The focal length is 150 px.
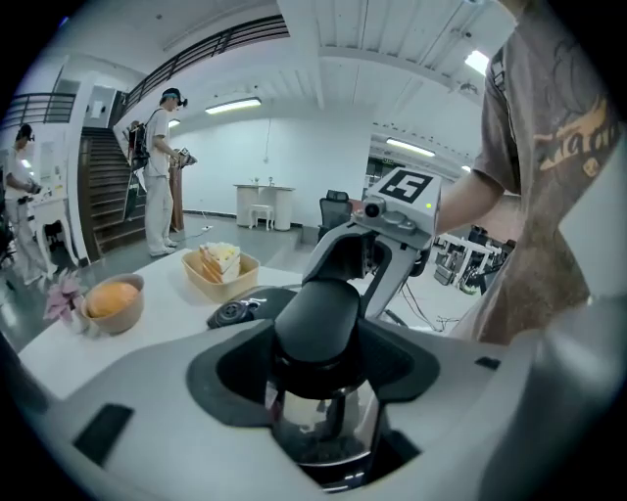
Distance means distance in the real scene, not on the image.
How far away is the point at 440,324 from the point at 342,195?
6.809 feet

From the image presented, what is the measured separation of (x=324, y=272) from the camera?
0.537 feet

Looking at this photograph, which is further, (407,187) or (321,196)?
(321,196)

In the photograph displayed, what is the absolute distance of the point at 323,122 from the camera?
7.297 ft

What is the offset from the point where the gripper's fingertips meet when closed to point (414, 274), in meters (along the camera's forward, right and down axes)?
(0.047, 0.115, -0.023)

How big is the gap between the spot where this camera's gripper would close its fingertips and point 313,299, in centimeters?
1.7

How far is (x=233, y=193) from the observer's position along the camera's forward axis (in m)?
2.852

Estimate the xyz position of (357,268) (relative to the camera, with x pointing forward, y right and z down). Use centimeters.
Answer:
(20.3, 6.2, 2.8)

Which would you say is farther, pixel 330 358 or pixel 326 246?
pixel 326 246

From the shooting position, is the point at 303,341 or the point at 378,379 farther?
the point at 303,341

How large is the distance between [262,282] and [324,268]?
21.2cm

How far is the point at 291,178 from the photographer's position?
2643 millimetres

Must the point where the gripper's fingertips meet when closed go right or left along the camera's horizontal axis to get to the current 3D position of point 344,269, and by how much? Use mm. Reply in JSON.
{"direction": "right", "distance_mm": 35}

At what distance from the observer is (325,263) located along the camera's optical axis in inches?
6.44

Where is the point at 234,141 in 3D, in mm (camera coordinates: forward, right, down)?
(2467, -1664, -2280)

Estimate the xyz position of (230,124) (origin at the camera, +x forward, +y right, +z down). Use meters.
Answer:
(2.341, -1.780, -2.684)

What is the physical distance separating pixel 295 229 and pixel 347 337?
2802 millimetres

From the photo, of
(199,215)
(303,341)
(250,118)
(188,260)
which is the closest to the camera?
(303,341)

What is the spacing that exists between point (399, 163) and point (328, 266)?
5.326m

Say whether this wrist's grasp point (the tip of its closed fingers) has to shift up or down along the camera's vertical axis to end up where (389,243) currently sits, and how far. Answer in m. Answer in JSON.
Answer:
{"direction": "up", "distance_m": 0.060}

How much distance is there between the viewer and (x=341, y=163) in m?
2.464

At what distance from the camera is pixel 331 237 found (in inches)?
7.09

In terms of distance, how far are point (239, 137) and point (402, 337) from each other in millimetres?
3718

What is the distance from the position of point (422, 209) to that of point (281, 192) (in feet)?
8.249

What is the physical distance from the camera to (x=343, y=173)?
99.28 inches

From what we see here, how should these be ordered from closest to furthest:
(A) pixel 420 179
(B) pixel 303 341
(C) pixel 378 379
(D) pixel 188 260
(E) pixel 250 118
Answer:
(C) pixel 378 379, (B) pixel 303 341, (A) pixel 420 179, (D) pixel 188 260, (E) pixel 250 118

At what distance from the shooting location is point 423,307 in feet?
4.513
